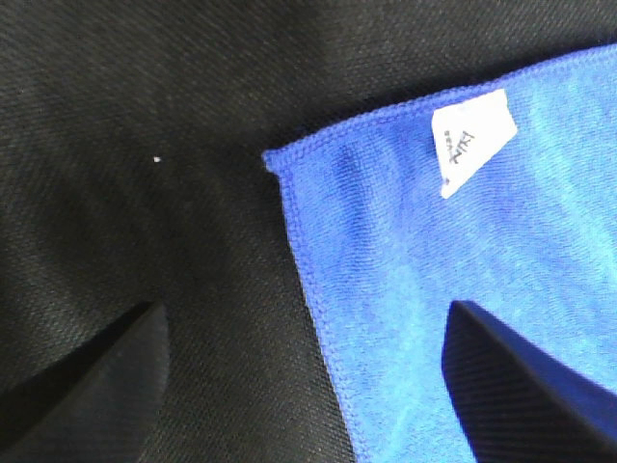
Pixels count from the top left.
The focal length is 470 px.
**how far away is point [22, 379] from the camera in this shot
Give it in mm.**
about 146 mm

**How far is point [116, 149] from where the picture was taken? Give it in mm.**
about 134 mm

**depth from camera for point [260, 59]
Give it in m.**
about 0.137 m

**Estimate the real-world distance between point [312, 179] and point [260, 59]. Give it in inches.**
about 1.5 in

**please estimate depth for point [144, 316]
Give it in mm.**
about 105 mm

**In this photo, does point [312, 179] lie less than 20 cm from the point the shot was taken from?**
yes

